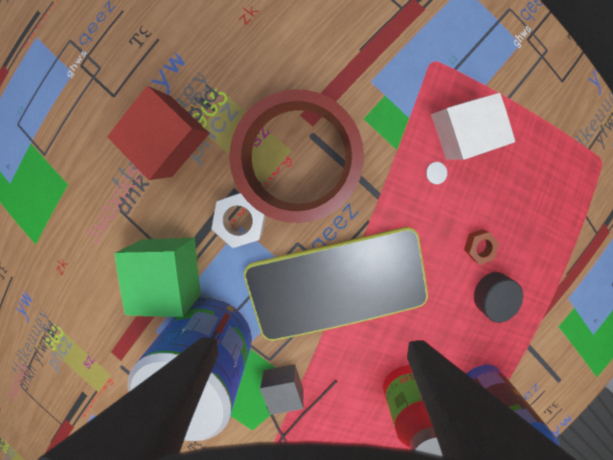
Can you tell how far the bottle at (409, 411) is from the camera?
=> 265mm
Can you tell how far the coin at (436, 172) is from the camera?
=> 294mm
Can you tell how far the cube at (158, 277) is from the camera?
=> 262mm
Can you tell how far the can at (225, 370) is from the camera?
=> 233mm
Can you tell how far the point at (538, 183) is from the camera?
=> 296mm
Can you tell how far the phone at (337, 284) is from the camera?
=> 306mm
